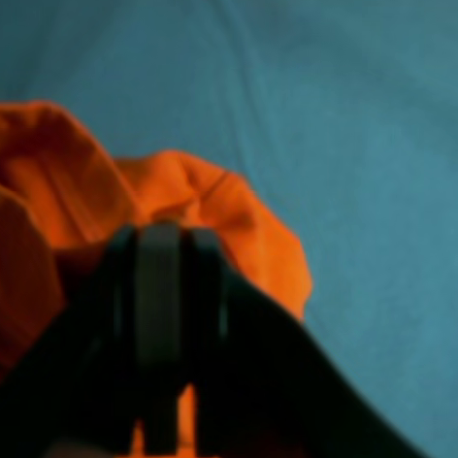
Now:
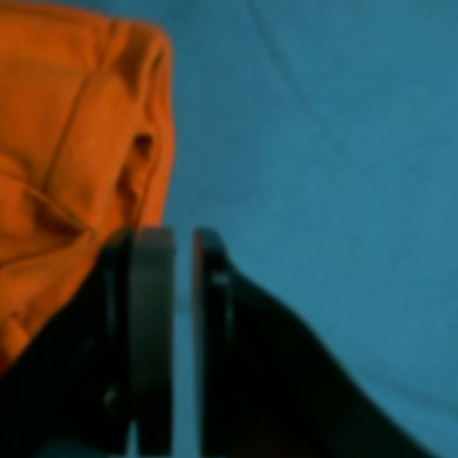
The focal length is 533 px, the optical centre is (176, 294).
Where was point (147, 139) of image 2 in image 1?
hidden
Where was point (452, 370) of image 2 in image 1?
out of view
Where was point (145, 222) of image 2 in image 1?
hidden
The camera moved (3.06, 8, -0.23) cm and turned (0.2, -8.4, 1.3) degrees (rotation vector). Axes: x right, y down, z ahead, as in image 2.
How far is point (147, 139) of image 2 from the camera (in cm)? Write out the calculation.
Same point in image 1: hidden, so can't triangulate
Estimated depth ~ 20.0 cm
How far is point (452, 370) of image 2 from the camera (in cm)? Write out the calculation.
Same point in image 1: out of view, so can't triangulate
Estimated depth ~ 22.5 cm
